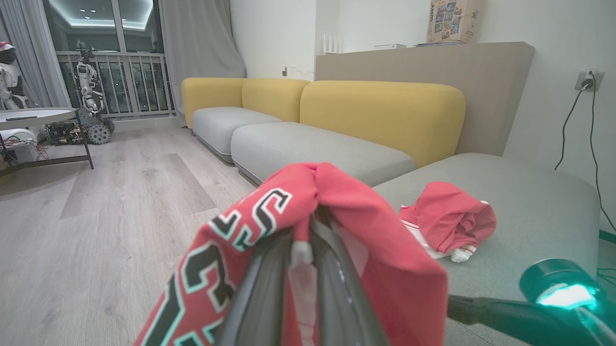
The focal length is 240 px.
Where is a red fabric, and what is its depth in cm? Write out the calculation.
Pixel: (454, 219)
Edge pixels: (426, 242), (470, 196)
Size in pixels = √((470 − 426)² + (242 − 196)²) = 64 px
Actual size ≈ 12.3 cm
Depth = focal length × actual size / size in pixels = 240 × 12.3 / 64 = 46.1 cm
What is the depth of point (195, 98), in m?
2.55
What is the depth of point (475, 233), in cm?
45.0
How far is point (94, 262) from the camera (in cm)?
88.1
